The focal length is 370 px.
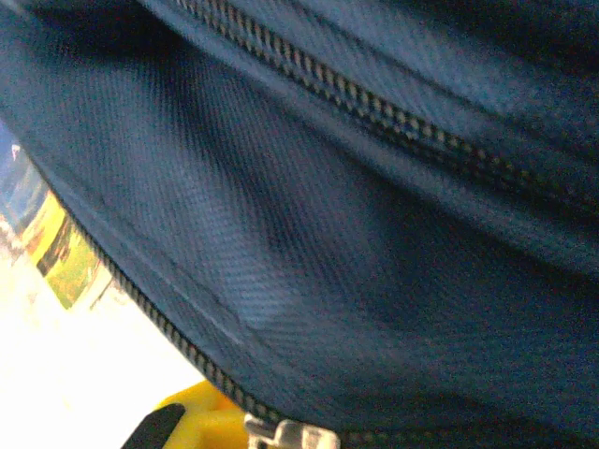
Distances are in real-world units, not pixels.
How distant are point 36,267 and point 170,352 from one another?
0.15 meters

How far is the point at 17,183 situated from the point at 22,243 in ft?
0.18

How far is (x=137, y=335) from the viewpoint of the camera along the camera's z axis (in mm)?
209

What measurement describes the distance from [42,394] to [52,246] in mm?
96

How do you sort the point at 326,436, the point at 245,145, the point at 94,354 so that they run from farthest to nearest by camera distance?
the point at 94,354, the point at 245,145, the point at 326,436

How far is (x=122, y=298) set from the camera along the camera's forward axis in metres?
0.22

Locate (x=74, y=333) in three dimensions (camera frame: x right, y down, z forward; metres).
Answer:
(-0.146, 0.070, 0.234)

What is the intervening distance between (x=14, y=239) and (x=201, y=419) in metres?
0.32

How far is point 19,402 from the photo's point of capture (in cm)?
24.3

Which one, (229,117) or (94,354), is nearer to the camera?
(229,117)

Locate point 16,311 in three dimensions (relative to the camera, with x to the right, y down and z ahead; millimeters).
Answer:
(-211, 65, 268)

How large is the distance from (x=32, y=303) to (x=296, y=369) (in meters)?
0.28

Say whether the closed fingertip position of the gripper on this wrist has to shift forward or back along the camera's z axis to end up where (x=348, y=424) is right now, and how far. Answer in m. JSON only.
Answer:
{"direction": "back", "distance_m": 0.035}

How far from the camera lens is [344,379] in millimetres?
60

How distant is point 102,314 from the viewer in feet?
0.74

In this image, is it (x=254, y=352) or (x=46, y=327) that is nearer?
(x=254, y=352)

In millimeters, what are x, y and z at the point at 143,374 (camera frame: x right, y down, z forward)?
(-87, 83, 200)

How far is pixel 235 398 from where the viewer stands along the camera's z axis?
0.07 meters

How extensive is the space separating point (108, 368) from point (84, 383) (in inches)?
0.88

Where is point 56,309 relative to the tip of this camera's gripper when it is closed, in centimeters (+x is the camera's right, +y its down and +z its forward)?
(-16.8, 2.2, 15.4)

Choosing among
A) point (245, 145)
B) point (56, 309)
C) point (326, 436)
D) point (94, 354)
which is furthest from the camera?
point (56, 309)

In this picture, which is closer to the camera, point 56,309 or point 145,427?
point 145,427

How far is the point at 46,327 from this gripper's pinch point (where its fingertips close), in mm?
237

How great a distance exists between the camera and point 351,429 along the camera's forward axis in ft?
0.19

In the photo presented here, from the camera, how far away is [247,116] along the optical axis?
3.41 inches

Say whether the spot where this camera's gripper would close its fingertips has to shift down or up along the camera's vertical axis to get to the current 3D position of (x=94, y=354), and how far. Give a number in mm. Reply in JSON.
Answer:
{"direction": "down", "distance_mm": 44}

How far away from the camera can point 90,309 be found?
23.1 centimetres
